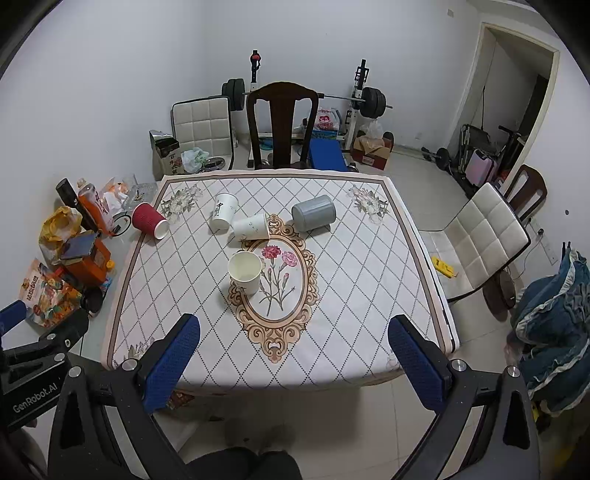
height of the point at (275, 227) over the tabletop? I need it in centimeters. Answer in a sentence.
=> Its height is 0.0cm.
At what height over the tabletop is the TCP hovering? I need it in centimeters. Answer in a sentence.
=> The drop is 36.4cm.
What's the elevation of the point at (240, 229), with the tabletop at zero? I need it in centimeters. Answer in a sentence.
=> Its height is 4.8cm.
